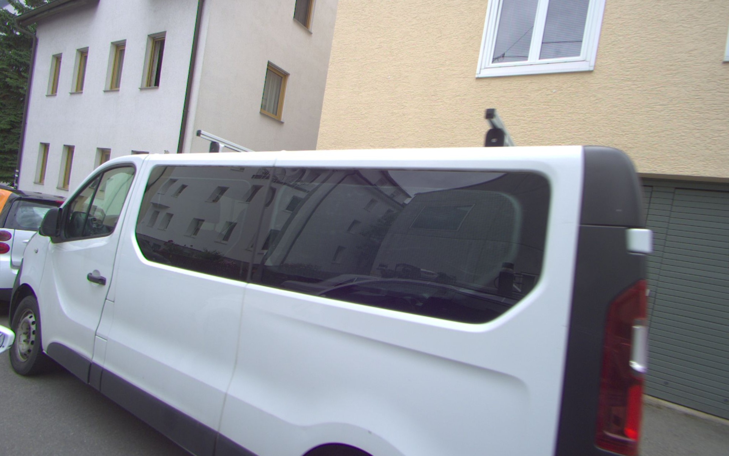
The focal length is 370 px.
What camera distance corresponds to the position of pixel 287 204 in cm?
185

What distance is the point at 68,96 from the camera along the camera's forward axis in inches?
467

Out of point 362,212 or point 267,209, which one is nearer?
point 362,212

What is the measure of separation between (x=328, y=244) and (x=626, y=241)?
105 cm

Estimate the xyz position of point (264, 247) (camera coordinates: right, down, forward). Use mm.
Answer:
(-487, 44, 1793)

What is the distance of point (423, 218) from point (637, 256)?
688mm

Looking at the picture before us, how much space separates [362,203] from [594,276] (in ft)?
2.97

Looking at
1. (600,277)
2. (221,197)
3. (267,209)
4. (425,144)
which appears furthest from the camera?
(221,197)

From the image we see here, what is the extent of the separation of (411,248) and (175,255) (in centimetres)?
165

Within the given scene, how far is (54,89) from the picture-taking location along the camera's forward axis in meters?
12.9

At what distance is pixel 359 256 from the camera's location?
1.77 metres

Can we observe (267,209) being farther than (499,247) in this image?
Yes

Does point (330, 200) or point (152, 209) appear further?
point (152, 209)

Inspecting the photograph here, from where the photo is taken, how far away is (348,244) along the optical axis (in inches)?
61.0

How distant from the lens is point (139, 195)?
2519 mm

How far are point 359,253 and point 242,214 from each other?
724 millimetres

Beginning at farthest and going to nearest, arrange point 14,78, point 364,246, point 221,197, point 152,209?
point 14,78
point 152,209
point 221,197
point 364,246

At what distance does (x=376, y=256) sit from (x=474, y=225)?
0.44m

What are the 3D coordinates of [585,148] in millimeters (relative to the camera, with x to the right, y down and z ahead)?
(622, -243, 1062)

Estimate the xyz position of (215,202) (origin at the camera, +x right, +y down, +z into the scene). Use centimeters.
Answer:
(-85, -19, 211)

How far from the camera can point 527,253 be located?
1218 mm

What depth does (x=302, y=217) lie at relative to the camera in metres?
1.76

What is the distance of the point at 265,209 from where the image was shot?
1.88 meters
